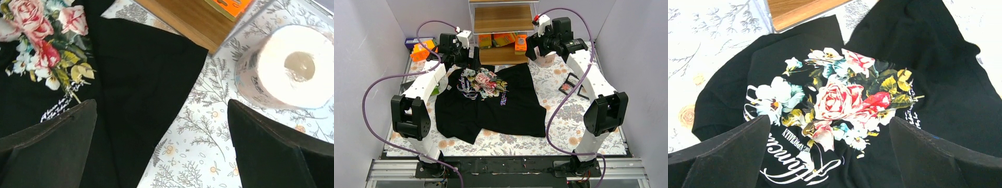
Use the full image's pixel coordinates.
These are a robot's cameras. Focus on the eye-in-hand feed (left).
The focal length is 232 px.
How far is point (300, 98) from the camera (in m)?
0.286
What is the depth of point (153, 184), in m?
0.374
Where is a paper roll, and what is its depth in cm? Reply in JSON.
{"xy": [295, 66], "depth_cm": 29.2}
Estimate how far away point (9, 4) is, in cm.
35.1
